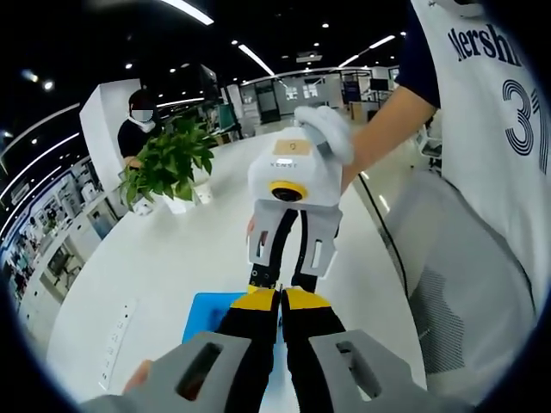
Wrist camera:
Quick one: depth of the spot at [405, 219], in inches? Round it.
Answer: 12 inches
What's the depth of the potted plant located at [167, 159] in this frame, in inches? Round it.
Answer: 18 inches
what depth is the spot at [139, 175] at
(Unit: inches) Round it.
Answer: 19 inches
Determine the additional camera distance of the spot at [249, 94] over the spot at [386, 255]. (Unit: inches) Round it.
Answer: 185 inches
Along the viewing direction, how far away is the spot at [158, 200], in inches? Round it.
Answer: 33 inches
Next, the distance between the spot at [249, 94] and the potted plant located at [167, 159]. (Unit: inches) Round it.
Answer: 228 inches
